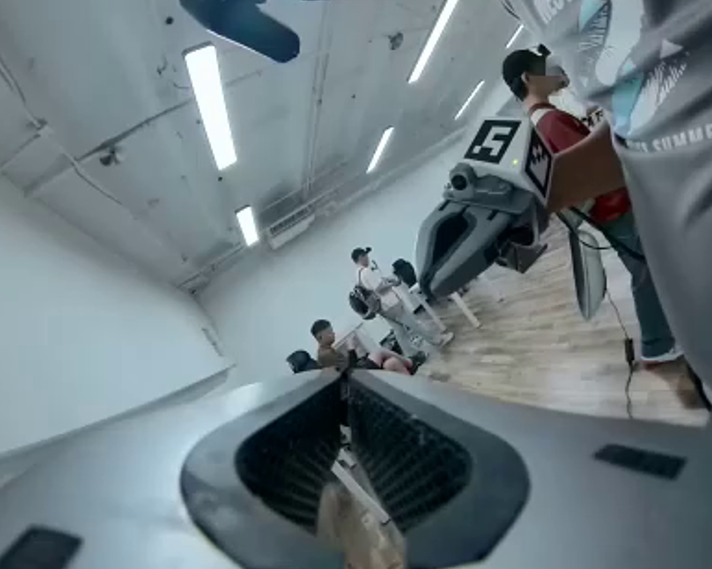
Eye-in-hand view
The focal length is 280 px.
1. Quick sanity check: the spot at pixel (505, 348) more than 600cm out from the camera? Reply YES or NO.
NO
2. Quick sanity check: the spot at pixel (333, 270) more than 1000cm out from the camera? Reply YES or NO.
NO
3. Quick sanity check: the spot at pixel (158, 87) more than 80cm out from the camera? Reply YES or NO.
YES
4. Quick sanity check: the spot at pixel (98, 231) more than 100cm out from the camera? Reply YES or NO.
YES
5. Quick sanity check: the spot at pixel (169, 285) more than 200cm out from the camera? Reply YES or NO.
YES
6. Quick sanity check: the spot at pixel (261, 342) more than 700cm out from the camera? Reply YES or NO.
NO
